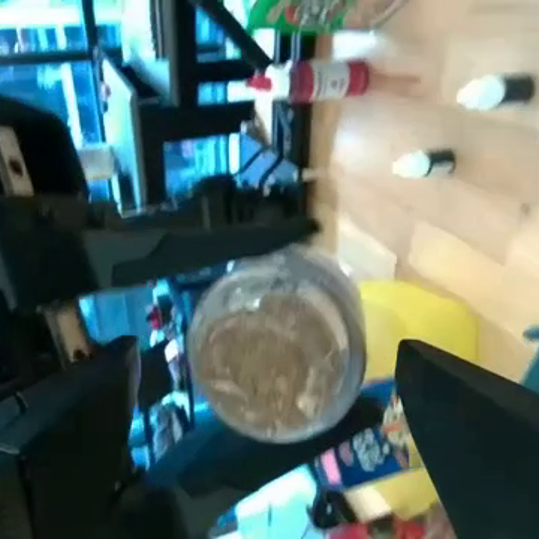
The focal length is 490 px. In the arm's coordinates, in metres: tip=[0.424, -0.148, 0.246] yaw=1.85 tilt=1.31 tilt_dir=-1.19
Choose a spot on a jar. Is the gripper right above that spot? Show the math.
Jar: at (279, 348)
Spot straight below the gripper: (266, 358)
Offset right in the picture ≈ 0.008 m
Offset up in the picture ≈ 0.008 m
Picture right, in the arm's axes = (cos(yaw), sin(yaw)) = (cos(1.85), sin(1.85)) = (-0.276, 0.961)
Picture up, in the arm's axes = (-sin(yaw), cos(yaw)) = (-0.961, -0.276)
Move = offset right × picture right + offset up × picture up = 0.008 × (-0.276, 0.961) + 0.008 × (-0.961, -0.276) = (-0.010, 0.005) m
New position = tip + move = (0.424, -0.148) + (-0.010, 0.005) = (0.414, -0.143) m
Length of the move = √((-0.010)² + 0.005²) = 0.011 m
Lined up (within 0.02 m)? 0.011 < 0.02, so yes
